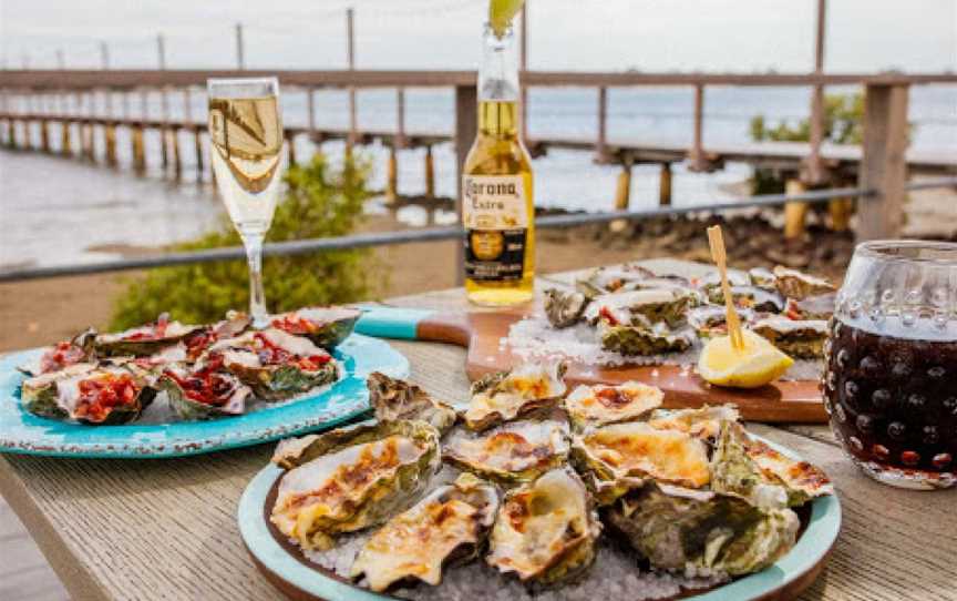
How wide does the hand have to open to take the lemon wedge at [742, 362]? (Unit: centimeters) 3.5
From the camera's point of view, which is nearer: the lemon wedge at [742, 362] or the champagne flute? lemon wedge
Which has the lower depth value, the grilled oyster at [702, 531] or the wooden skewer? grilled oyster
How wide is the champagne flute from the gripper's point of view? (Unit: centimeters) 4.7
